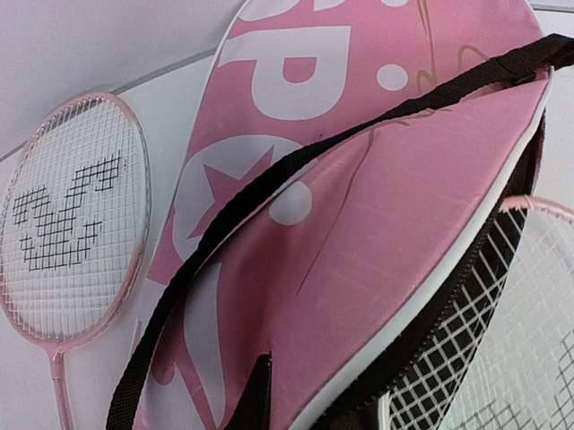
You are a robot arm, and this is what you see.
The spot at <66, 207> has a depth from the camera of 22.3 centimeters.
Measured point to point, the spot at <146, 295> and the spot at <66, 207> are 11.7 centimeters apart.
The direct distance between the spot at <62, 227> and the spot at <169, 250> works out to 11.5 centimeters.
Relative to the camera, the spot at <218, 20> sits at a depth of 24.7 centimeters.
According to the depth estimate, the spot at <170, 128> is 23.2 centimeters from the camera.
